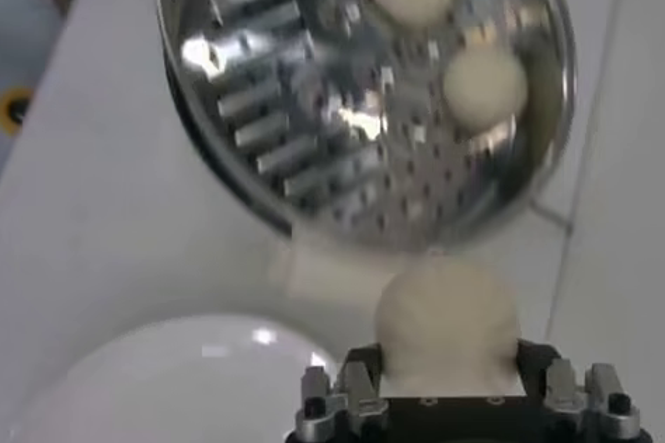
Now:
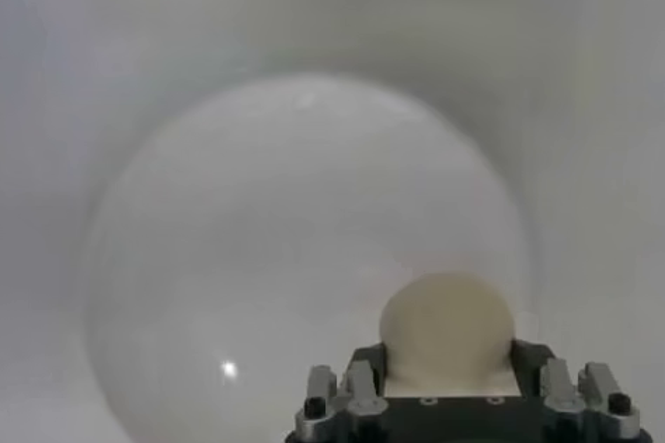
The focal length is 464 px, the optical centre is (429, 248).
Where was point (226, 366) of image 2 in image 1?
out of view
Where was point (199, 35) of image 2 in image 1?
[165, 262]
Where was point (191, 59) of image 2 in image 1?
[152, 278]
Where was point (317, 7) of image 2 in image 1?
[261, 255]
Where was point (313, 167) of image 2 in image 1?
[223, 376]
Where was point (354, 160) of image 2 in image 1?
[256, 375]
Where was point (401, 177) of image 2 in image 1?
[290, 392]
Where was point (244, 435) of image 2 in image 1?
out of view
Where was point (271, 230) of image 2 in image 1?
[174, 420]
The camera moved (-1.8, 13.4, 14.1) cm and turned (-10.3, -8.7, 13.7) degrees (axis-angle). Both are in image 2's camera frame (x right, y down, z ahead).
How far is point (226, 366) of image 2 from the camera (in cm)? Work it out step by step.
Match in image 1: out of view, so can't triangulate
Estimated depth ~ 32.7 cm
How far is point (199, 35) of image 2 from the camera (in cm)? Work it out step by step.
Match in image 1: (165, 262)
Lens distortion: small
With the camera's turn undone = (165, 262) rotated by (10.3, 8.7, -13.7) degrees = (251, 231)
Disparity in y = 231 - 35 = 196 px
Pixels from centre = 231 - 248 = -17 px
Depth = (focal length * move down - pixels from centre * move ahead) / disparity = (464 * 13.4 - (-17) * 14.1) / 196 = (6217.6 - (-239.7)) / 196 = 6457.3 / 196 = 32.9 cm
